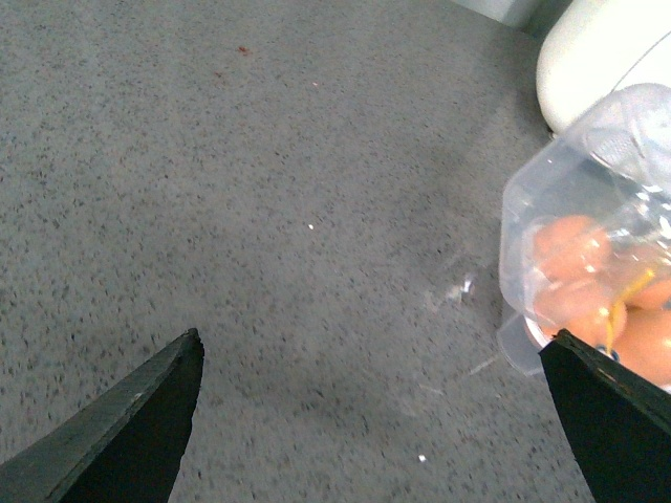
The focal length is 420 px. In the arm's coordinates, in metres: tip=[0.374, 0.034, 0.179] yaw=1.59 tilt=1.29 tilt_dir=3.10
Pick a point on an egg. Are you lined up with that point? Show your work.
Egg: at (642, 348)
Spot straight below the gripper: (290, 480)
Error right in the image: about 0.177 m
Error up in the image: about 0.065 m
Image right, in the arm's axes = (cos(yaw), sin(yaw)) = (cos(1.59), sin(1.59)) = (-0.019, 1.000)
Image up, in the arm's axes = (-sin(yaw), cos(yaw)) = (-1.000, -0.019)
Move = error right * image right + error up * image up = 0.177 * (-0.019, 1.000) + 0.065 * (-1.000, -0.019) = (-0.068, 0.176) m
New position = tip + move = (0.374, 0.034) + (-0.068, 0.176) = (0.306, 0.210) m
Length of the move = sqrt((-0.068)^2 + 0.176^2) = 0.189 m
Lined up (within 0.02 m)? 0.189 >= 0.02, so no
